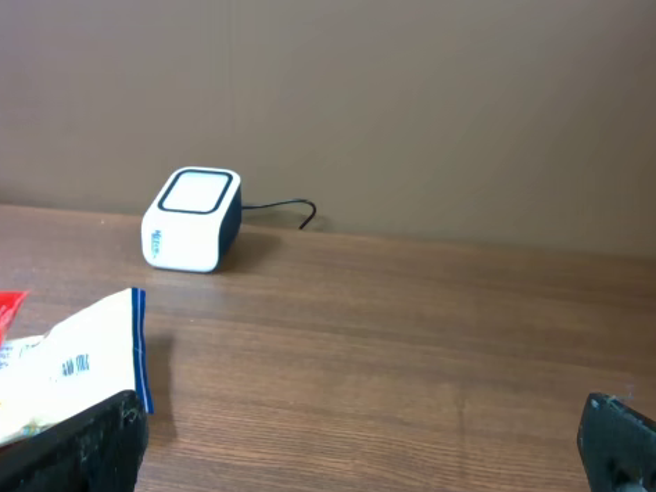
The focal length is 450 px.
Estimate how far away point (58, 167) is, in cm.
64.3
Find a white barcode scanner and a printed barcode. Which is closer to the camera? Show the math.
White barcode scanner: pixel (193, 215), depth ≈ 50.0 cm
Printed barcode: pixel (76, 365), depth ≈ 30.0 cm
Comparison: 30.0 < 50.0
Closer to the camera: printed barcode
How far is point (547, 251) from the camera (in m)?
0.617
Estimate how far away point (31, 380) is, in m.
0.290
